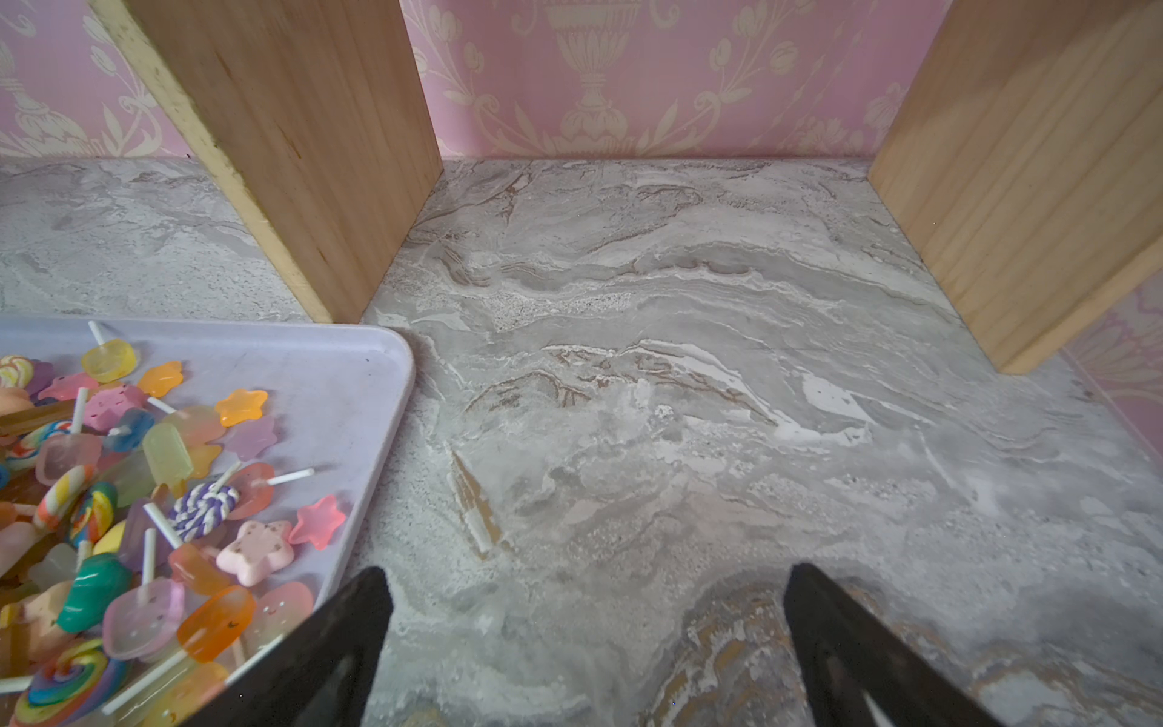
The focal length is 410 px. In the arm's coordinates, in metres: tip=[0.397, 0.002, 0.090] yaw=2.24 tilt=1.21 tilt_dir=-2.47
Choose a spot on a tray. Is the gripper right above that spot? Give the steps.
Tray: at (337, 374)
Spot straight below the gripper: (587, 651)
Gap right in the picture ≈ -0.140 m
Gap up in the picture ≈ 0.118 m
Picture right, in the arm's axes = (cos(yaw), sin(yaw)) = (cos(2.24), sin(2.24)) = (-0.620, 0.784)
Picture up, in the arm's axes = (-sin(yaw), cos(yaw)) = (-0.784, -0.620)
Move = gap right × picture right + gap up × picture up = -0.140 × (-0.620, 0.784) + 0.118 × (-0.784, -0.620) = (-0.006, -0.183) m
New position = tip + move = (0.397, 0.002) + (-0.006, -0.183) = (0.391, -0.181) m
Distance to move = √((-0.006)² + (-0.183)²) = 0.183 m
Lined up (within 0.02 m)? 0.183 ≥ 0.02, so no
